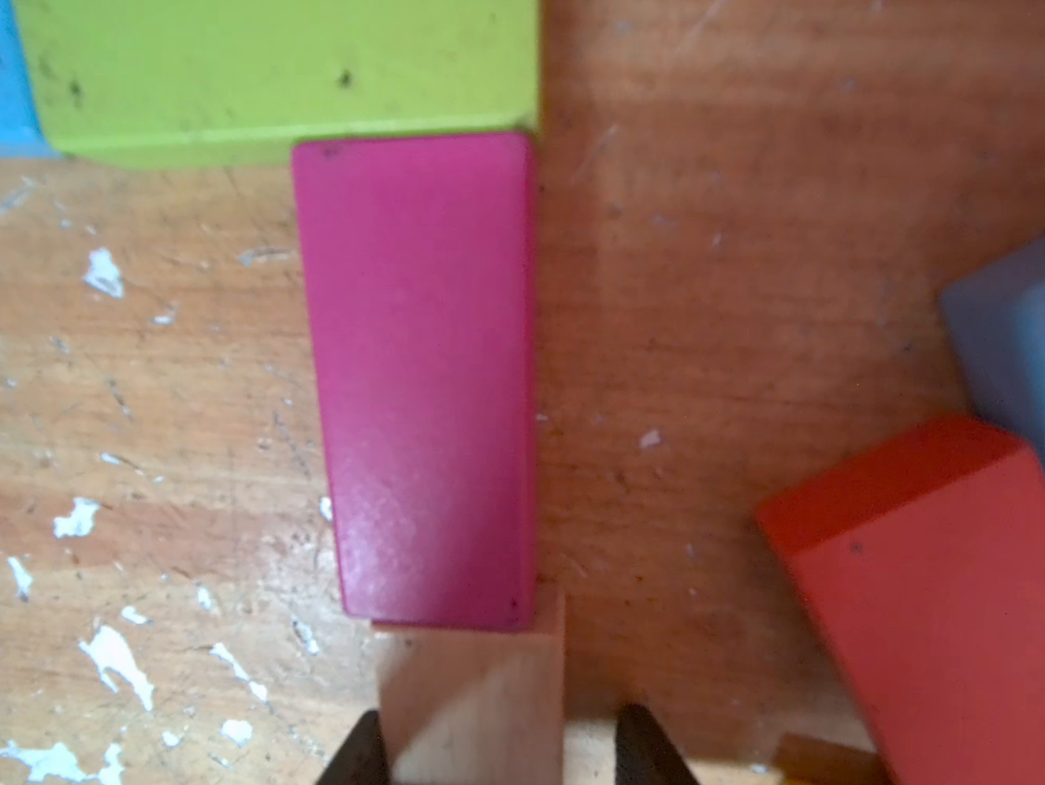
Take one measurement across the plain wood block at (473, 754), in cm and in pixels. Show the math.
Actual span ≈ 2.8 cm
Edge pixels: (389, 755), (563, 754)
Span in the image = √((563 − 389)² + (755 − 754)²) = 174 px
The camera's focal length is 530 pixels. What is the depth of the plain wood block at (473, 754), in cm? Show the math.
Depth = focal length × actual span ÷ span in the image = 530 × 2.8 ÷ 174 = 8.5 cm
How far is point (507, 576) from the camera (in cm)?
7.4
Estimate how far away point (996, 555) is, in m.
0.066
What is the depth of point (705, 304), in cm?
7.5
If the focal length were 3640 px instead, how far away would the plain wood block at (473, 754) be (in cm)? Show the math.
Depth = focal length × actual span ÷ span in the image = 3640 × 2.8 ÷ 174 = 58.6 cm
